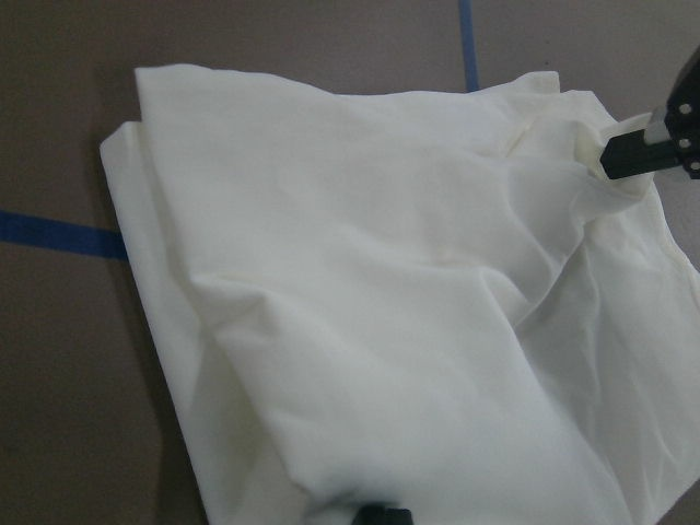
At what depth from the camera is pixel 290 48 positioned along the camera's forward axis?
242 millimetres

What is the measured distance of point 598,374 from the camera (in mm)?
273

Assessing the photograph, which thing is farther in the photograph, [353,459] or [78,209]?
[78,209]

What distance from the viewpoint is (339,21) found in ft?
0.865

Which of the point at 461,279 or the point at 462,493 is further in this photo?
the point at 461,279

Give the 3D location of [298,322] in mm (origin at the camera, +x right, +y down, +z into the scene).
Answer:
(-17, 18, 166)

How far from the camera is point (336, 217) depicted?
0.676 ft

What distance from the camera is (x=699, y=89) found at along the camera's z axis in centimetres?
22.7

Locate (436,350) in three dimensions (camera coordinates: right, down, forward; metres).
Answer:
(0.033, 0.032, 0.193)

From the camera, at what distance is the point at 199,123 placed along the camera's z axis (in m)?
0.189

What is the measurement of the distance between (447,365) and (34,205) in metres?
0.154

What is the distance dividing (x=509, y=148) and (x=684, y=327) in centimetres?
16.0

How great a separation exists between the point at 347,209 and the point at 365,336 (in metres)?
0.056

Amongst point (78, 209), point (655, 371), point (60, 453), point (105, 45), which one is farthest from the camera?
point (655, 371)

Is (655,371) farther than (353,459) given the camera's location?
Yes

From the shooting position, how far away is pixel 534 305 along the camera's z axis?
24.8 cm

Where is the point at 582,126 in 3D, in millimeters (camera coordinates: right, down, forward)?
(134, -81, 295)

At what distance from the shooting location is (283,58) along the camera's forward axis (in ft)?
0.779

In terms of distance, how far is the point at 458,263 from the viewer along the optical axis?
0.223m

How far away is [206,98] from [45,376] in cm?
11.1

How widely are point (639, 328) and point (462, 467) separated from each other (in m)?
0.178

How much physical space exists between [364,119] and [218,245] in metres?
0.091

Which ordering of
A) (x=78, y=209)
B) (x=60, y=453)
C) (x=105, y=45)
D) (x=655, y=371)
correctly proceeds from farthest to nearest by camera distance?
(x=655, y=371) → (x=105, y=45) → (x=78, y=209) → (x=60, y=453)
